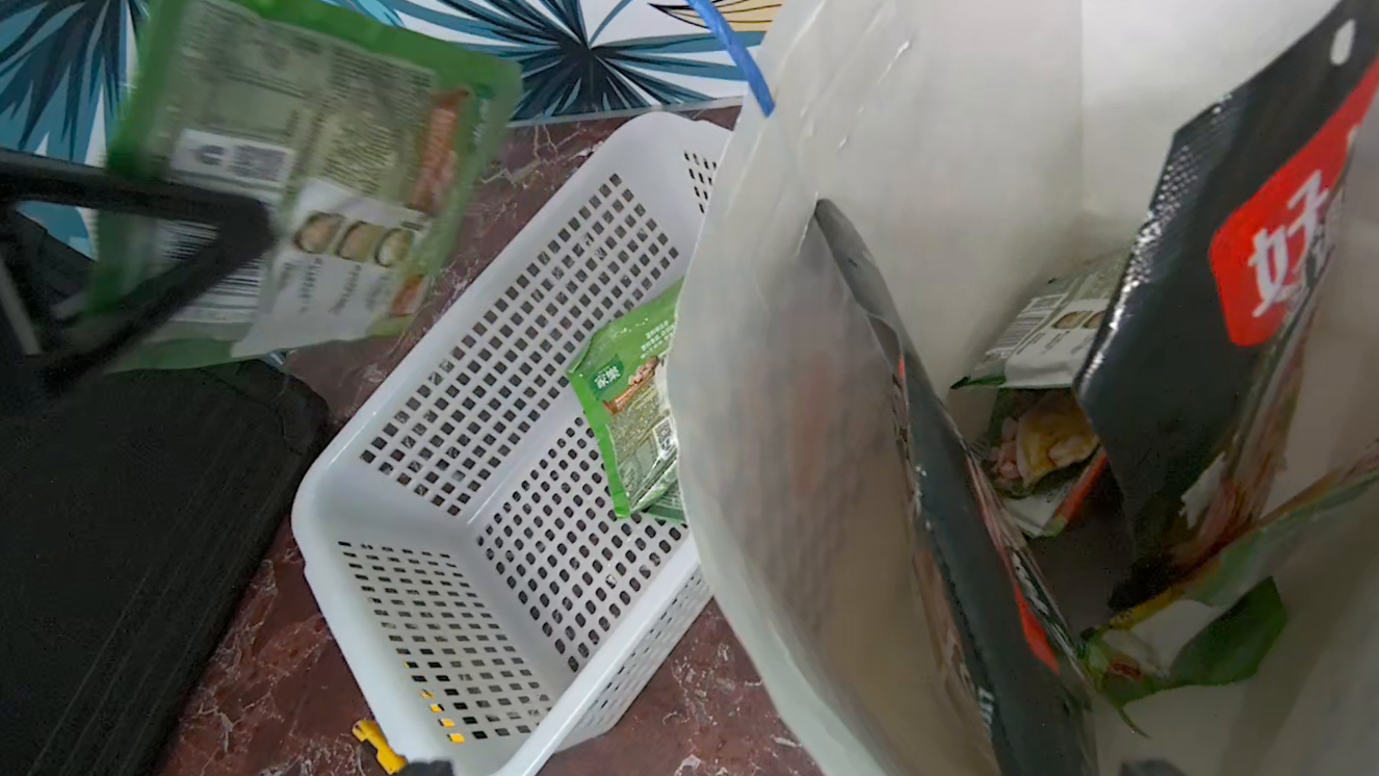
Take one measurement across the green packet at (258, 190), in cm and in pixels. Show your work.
Actual span ≈ 12.6 cm
Endpoints: (113, 136), (447, 261)
Apparent span = sqrt((447 - 113)^2 + (261 - 136)^2) = 357 px
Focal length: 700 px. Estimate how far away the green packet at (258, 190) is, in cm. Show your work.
Distance from the camera = focal length * actual span / apparent span = 700 * 12.6 / 357 = 24.7 cm
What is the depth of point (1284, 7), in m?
0.263
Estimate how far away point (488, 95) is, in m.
0.284
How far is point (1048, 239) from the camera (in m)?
0.390
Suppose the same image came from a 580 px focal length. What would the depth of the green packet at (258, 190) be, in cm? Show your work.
Distance from the camera = focal length * actual span / apparent span = 580 * 12.6 / 357 = 20.5 cm
